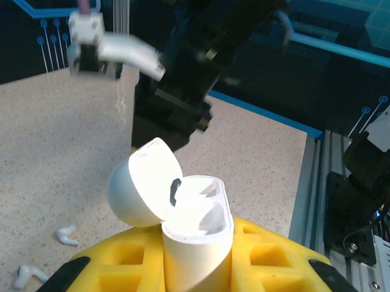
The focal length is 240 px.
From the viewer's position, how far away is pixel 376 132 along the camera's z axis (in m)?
0.33

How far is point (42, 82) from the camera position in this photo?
60.8cm

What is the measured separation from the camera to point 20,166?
37.8 cm

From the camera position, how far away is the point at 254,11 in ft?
0.57

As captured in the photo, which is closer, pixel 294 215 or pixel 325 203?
pixel 294 215

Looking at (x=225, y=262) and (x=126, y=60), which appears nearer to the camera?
(x=225, y=262)

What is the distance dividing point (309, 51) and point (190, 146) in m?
0.40

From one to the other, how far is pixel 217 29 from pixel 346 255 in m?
0.37

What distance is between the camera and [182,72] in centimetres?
19.9

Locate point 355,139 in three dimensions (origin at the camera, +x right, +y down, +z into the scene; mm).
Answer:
(246, -9, 360)

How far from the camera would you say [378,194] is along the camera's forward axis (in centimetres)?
33.9

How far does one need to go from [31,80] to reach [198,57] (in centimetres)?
60.5

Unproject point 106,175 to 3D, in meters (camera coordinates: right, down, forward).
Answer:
(-0.148, 0.051, 0.395)

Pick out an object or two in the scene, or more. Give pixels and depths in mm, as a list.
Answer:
- white charging case (198, 243): 60 mm

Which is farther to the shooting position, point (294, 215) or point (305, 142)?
point (305, 142)

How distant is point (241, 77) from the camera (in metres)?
0.72

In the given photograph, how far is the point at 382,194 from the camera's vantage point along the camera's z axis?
0.34 meters

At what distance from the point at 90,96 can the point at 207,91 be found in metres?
0.48
